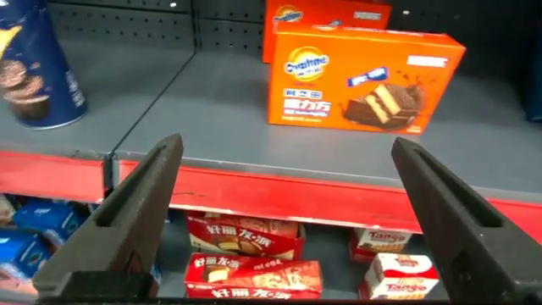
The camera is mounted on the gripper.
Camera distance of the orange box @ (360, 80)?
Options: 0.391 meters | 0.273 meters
0.273 meters
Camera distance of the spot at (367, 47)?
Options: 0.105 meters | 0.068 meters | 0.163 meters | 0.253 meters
0.253 meters
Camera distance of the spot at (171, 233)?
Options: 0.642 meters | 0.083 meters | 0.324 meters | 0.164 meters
0.642 meters
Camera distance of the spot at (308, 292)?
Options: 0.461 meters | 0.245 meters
0.461 meters
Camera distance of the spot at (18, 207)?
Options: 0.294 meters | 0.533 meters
0.533 meters
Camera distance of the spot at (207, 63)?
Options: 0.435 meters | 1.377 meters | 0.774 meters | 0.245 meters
0.435 meters
